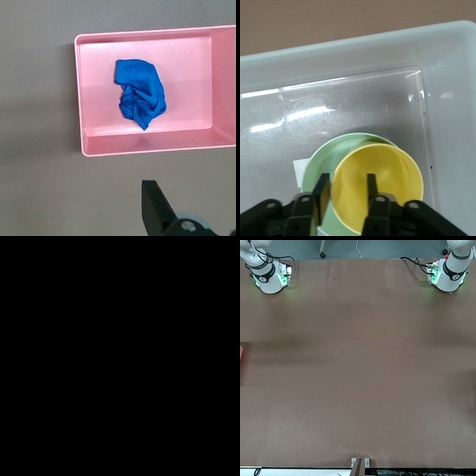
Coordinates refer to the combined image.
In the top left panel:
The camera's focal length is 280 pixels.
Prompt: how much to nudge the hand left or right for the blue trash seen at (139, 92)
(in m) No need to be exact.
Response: right: 0.14 m

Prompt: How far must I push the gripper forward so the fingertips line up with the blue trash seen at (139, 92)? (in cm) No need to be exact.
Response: 42 cm

